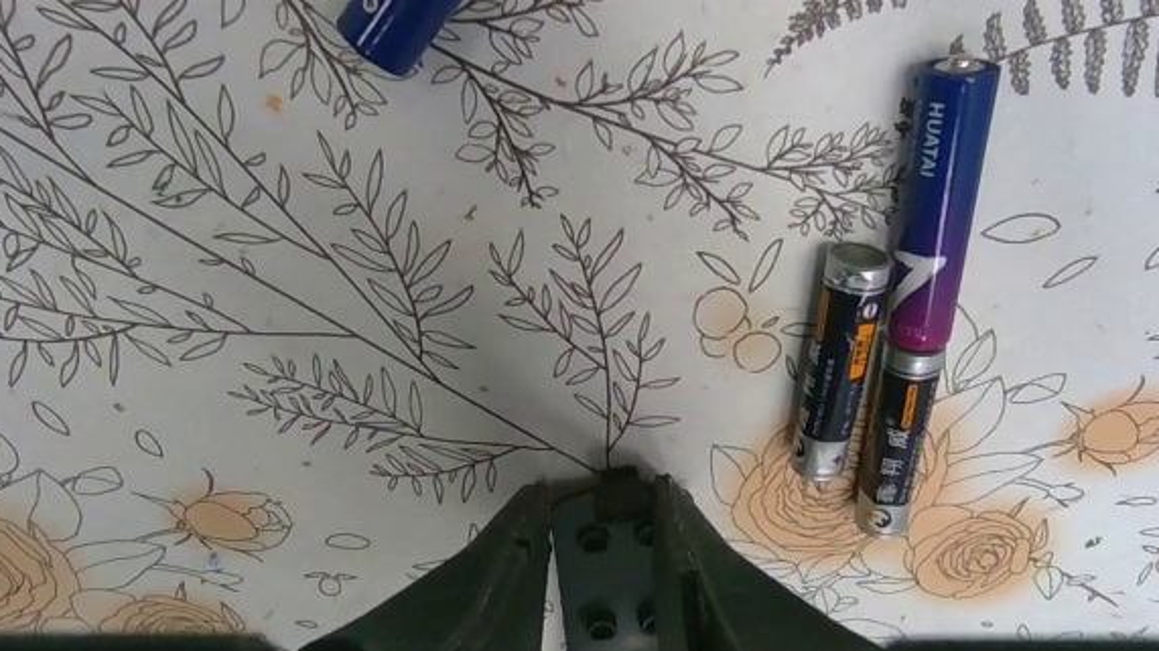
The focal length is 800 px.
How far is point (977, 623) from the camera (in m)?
0.19
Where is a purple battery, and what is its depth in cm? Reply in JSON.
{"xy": [957, 86], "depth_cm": 10.3}
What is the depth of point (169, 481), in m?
0.14
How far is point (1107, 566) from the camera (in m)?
0.18
